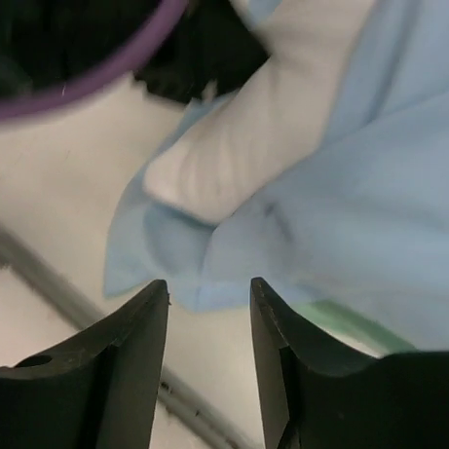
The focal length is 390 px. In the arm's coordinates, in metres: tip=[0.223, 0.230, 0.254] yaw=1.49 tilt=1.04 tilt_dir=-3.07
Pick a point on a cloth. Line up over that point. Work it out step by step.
Cloth: pixel (393, 160)
Spot straight below the gripper: (277, 290)
Gap right in the picture ≈ 0.075 m
Gap up in the picture ≈ 0.054 m
Picture right, in the arm's axes = (cos(yaw), sin(yaw)) = (cos(1.49), sin(1.49)) = (0.081, 0.997)
Picture up, in the arm's axes = (-sin(yaw), cos(yaw)) = (-0.997, 0.081)
Move = gap right × picture right + gap up × picture up = 0.075 × (0.081, 0.997) + 0.054 × (-0.997, 0.081) = (-0.048, 0.079) m
Target = tip + move = (0.223, 0.230) + (-0.048, 0.079) = (0.175, 0.309) m
Length of the move = √((-0.048)² + 0.079²) = 0.092 m
Lined up already (within 0.02 m)? 0.092 ≥ 0.02, so no
